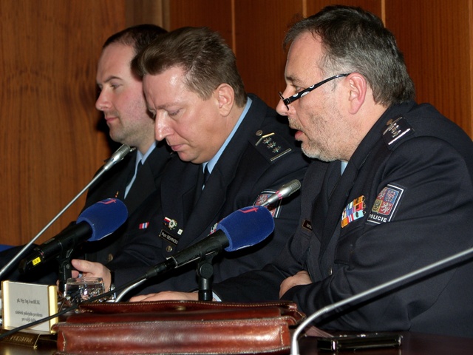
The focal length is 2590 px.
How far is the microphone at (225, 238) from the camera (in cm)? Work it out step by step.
Opposite edges: (116, 301), (255, 205)
True span across the view ≈ 29.1 cm
Apparent span = √((255 - 116)² + (301 - 205)²) = 169 px
Distance from the camera = focal length · true span / apparent span = 2590 · 29.1 / 169 = 446.0 cm
